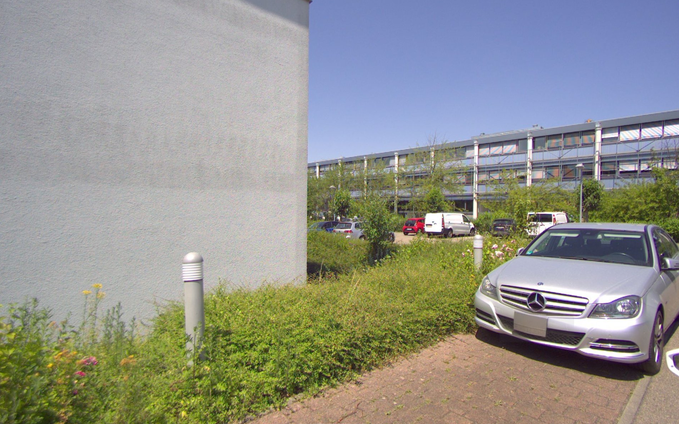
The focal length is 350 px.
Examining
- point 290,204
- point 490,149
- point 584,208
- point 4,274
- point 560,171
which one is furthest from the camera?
point 490,149

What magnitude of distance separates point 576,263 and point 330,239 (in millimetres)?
13948

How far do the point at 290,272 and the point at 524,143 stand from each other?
134 feet

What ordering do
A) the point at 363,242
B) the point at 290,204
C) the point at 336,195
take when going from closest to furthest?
1. the point at 290,204
2. the point at 363,242
3. the point at 336,195

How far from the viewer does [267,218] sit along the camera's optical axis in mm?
7774

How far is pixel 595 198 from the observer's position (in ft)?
69.8

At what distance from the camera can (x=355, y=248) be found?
1531 centimetres

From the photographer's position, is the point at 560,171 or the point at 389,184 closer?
the point at 560,171

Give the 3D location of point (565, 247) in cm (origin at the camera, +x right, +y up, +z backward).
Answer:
(362, -55, -559)

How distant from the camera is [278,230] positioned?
7.93 metres

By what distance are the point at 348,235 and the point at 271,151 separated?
11.1 meters

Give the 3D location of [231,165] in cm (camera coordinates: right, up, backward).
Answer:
(-221, 91, -722)

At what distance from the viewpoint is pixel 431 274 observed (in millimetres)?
6003

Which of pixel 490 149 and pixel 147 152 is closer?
pixel 147 152

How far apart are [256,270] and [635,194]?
26.6 meters

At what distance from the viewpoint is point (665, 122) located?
1173 inches

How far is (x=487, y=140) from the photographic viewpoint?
4125 centimetres

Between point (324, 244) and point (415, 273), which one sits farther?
point (324, 244)

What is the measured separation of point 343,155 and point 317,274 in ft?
145

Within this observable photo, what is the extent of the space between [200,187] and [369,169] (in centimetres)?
4873

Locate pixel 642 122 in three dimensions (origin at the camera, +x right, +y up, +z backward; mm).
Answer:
(26818, 7618, -30879)

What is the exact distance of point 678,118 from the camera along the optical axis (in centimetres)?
2926

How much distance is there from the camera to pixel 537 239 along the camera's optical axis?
5.76 meters
